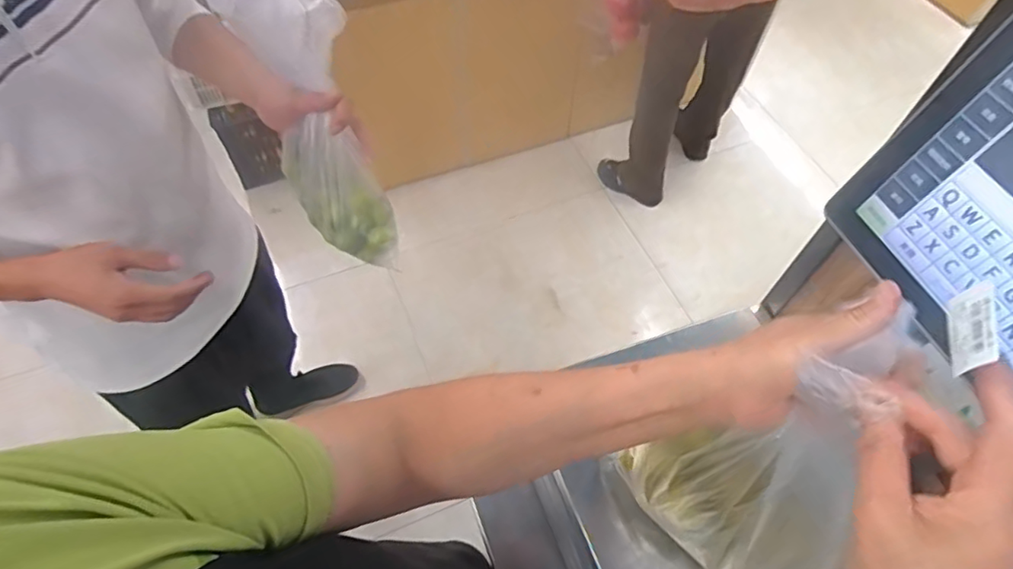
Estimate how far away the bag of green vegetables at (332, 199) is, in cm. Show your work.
Endpoints: (307, 115), (388, 267)
Real span ≈ 18.7 cm
Span in pixels = √((388 − 307)² + (267 − 115)²) = 172 px
Focal length ≈ 580 px
Distance from the camera = focal length × real span ÷ span in pixels = 580 × 18.7 ÷ 172 = 63.1 cm
